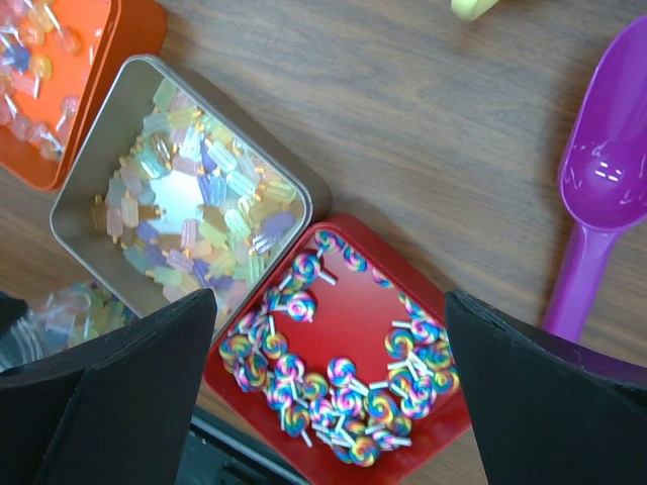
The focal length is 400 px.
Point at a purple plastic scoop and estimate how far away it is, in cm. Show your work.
Location: (603, 169)
Edges: (591, 308), (618, 37)
Span in the image = √((618 - 591)² + (308 - 37)²) = 272 px
Real span ≈ 17.0 cm
Distance from the camera = focal length × real span / span in the image = 400 × 17.0 / 272 = 25.0 cm
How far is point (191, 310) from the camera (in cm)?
12.6
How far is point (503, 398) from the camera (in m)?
0.097
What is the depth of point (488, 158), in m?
0.296
